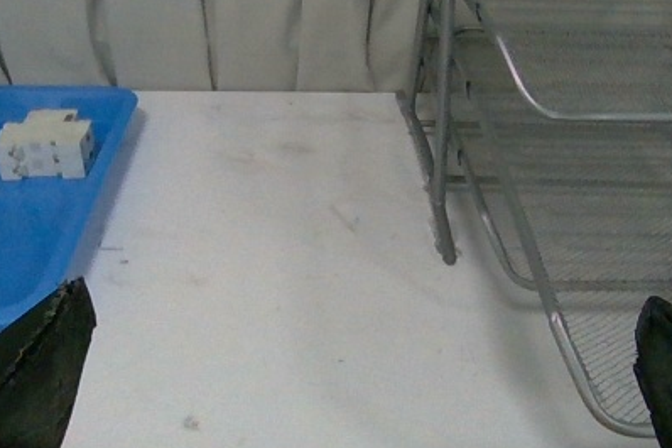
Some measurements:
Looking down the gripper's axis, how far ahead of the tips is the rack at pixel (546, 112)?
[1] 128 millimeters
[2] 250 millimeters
2
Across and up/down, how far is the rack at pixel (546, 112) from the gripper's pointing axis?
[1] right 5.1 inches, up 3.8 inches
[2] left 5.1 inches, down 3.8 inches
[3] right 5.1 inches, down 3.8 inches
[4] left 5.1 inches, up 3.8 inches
3
